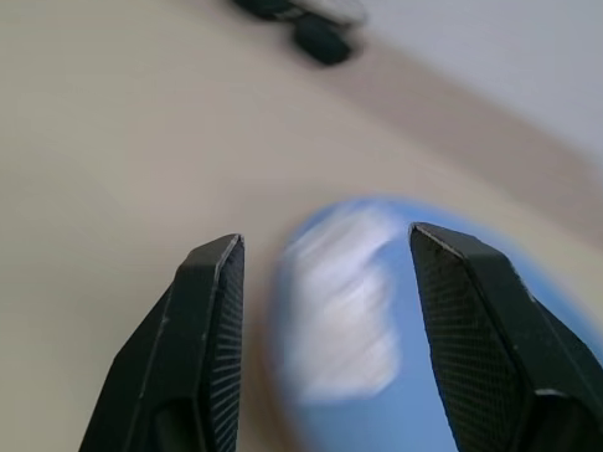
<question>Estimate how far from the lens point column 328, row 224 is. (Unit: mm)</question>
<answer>252 millimetres</answer>
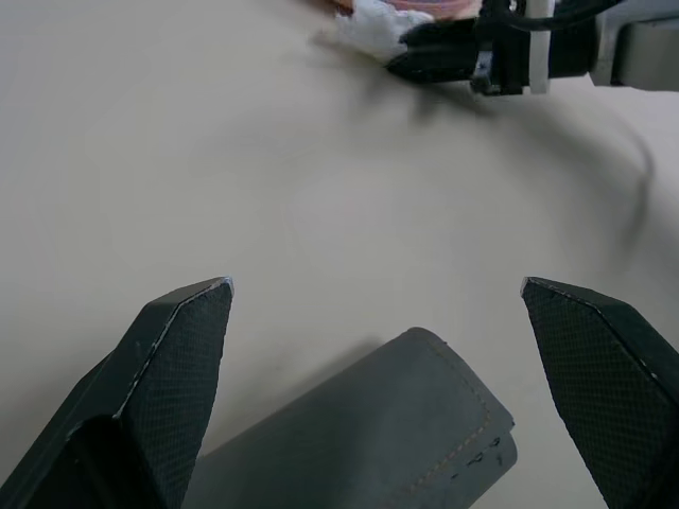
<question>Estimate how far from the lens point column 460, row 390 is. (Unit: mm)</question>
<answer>152 millimetres</answer>
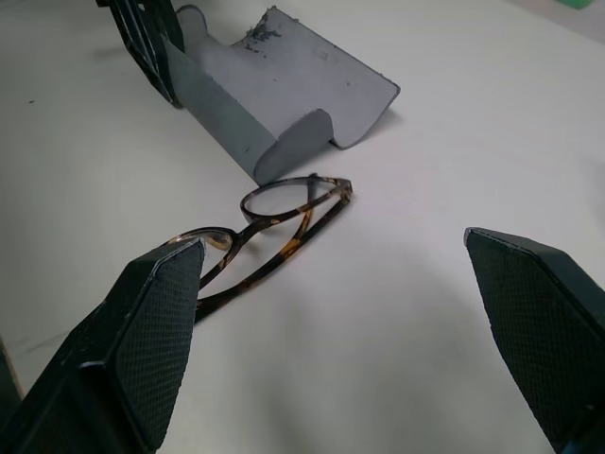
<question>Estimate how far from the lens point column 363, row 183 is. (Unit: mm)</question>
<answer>225 millimetres</answer>
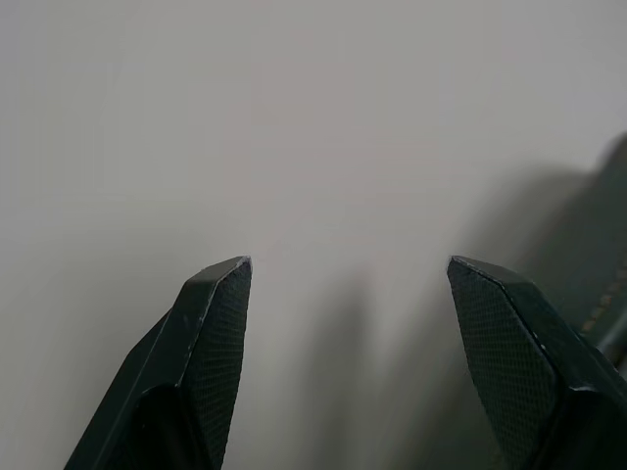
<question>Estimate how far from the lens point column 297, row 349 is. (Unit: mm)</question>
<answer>134 millimetres</answer>
